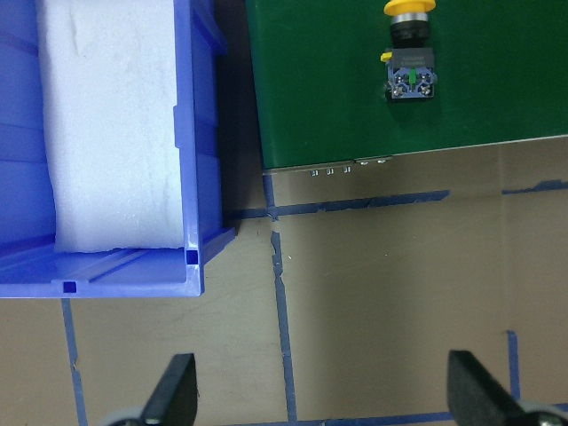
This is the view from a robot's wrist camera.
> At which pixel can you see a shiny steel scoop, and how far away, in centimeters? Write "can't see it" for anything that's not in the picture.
can't see it
> Find the yellow button and give the pixel. Write "can't see it" for anything that's not in the picture.
[410, 74]
> depth check: point [381, 349] vs point [352, 26], which is farther
point [381, 349]
